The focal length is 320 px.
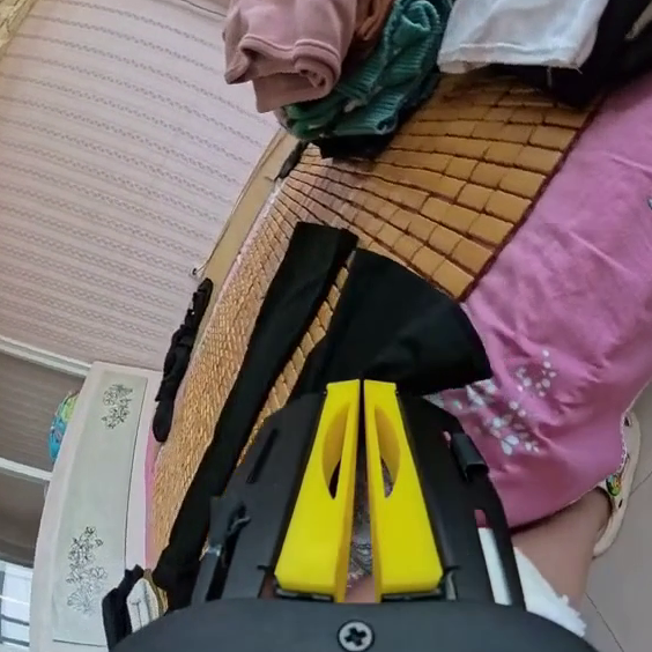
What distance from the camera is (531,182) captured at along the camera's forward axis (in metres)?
0.18

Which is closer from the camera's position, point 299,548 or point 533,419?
point 299,548

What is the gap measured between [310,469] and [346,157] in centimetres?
52.6

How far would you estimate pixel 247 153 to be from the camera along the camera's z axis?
1.57 m

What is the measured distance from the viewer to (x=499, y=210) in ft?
0.66

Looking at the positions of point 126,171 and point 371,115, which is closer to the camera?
point 371,115

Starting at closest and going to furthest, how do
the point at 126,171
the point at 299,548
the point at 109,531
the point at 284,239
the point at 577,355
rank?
the point at 299,548
the point at 577,355
the point at 284,239
the point at 109,531
the point at 126,171

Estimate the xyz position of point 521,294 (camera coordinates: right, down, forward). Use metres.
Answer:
(0.115, -0.022, 0.171)

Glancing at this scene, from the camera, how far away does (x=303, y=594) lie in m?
0.05

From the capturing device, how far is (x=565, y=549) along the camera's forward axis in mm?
213

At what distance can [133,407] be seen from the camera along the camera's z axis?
164.4 centimetres

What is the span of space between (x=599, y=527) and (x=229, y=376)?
692 millimetres

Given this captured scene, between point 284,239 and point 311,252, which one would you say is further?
point 284,239

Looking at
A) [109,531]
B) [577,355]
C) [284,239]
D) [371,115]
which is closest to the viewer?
[577,355]

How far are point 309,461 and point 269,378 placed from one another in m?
0.34

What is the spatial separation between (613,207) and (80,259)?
2.08 metres

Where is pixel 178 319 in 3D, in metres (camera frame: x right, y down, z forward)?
(-0.901, -0.060, 1.896)

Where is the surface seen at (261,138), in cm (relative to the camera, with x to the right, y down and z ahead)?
(-34.3, -98.0, 155.4)

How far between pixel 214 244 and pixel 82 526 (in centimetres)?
152.3

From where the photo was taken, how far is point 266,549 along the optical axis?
0.06m

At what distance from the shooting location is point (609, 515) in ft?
1.01

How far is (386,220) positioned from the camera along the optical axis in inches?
12.88

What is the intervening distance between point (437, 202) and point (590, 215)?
13.8 centimetres
